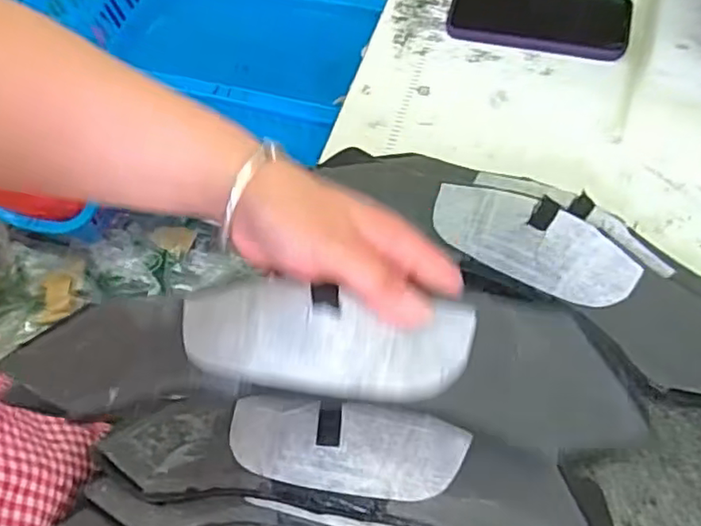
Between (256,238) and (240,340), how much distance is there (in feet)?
0.174

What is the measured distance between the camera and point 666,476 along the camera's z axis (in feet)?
1.318

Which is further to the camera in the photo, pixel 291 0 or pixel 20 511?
pixel 291 0

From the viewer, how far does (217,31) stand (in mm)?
1026

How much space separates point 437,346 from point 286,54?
79.8 centimetres

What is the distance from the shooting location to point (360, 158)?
20.19 inches

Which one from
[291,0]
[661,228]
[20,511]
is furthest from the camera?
[291,0]

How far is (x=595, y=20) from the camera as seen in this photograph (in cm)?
56.5

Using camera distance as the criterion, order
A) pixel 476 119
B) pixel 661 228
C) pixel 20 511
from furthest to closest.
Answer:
pixel 476 119, pixel 661 228, pixel 20 511

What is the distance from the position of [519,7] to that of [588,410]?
1.344 feet

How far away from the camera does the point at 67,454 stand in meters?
0.429

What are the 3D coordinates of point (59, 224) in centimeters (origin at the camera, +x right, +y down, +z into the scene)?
(-54.4, -7.2, 116.8)

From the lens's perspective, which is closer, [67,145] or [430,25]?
[67,145]

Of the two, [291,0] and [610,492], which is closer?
[610,492]

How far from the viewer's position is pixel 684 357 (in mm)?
414

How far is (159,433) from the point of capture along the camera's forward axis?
1.386ft

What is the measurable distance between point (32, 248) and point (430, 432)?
1.168m

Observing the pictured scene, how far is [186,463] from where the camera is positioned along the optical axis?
40.3 centimetres

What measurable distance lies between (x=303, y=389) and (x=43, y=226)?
40.72 inches

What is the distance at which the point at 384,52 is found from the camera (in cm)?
58.7

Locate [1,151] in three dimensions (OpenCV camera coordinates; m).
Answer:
(-0.168, -0.054, 0.300)

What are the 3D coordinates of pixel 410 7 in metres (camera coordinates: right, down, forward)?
(0.057, -0.244, 0.607)

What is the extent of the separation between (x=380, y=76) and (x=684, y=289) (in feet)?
0.999
